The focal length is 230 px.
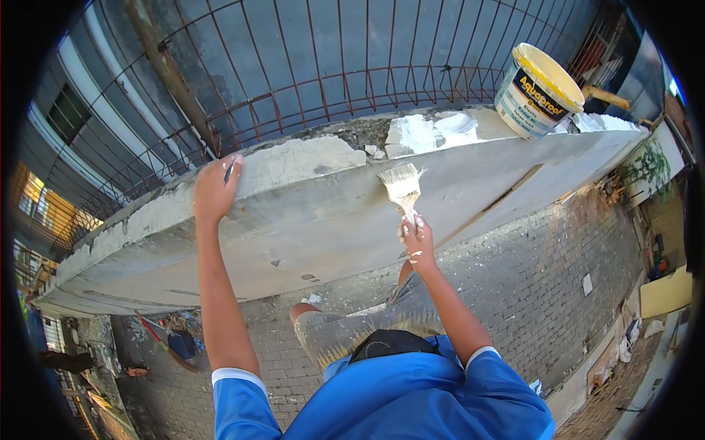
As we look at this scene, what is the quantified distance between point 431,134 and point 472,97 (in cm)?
59.6

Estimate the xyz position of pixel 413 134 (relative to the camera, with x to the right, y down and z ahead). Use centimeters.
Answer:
(11.6, -17.4, 42.7)

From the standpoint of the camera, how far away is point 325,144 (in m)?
0.408

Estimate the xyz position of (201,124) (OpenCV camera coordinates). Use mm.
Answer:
(-512, -318, 569)

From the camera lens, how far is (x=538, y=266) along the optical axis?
6.401 ft

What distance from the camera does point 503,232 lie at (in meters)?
2.174

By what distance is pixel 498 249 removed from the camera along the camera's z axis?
81.87 inches

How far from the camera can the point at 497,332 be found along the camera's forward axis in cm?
175.9

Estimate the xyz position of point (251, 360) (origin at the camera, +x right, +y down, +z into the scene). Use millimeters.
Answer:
(-158, 210, 264)

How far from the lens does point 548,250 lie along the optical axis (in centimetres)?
200.6

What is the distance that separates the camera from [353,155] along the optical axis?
408 millimetres

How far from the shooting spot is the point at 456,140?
41.8 centimetres

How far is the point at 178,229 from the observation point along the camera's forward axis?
0.383 metres
